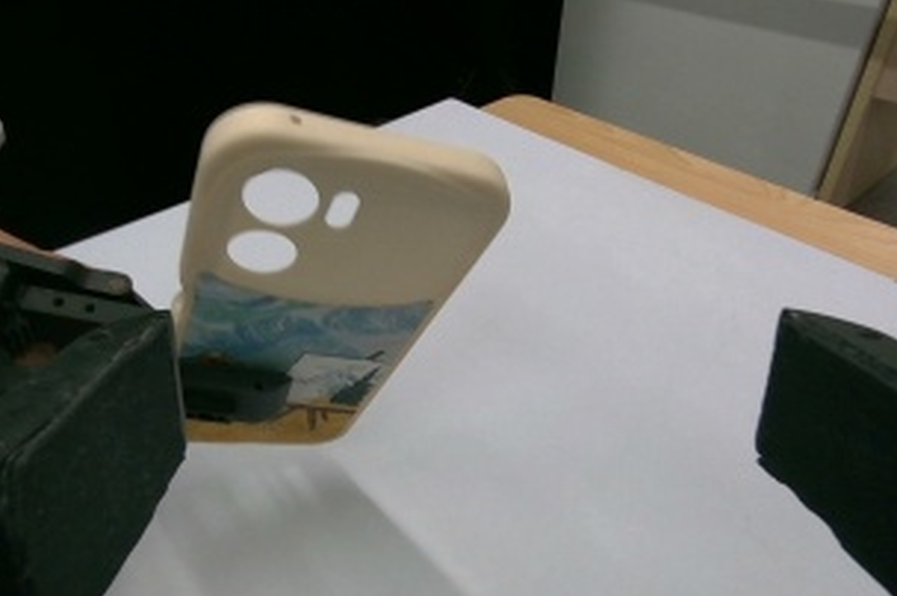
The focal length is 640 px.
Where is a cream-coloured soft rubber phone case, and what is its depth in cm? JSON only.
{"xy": [308, 237], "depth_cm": 17.0}
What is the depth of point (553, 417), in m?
0.321
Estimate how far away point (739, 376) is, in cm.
33.4
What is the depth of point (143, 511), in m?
0.079
